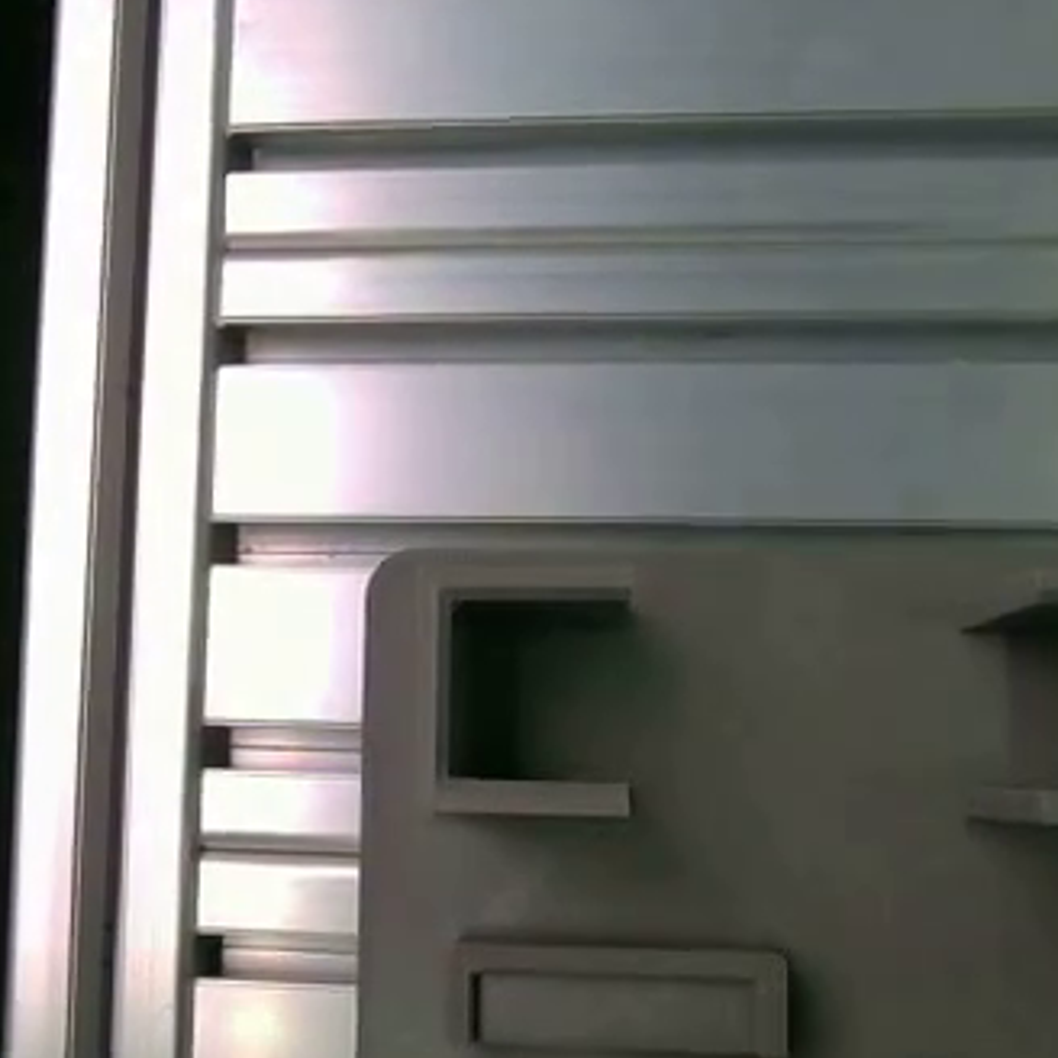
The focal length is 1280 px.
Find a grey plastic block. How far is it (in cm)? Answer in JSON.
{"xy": [520, 995], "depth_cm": 22.0}
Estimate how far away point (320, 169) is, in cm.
25.9
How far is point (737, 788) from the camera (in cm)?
23.0
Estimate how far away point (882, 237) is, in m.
0.24
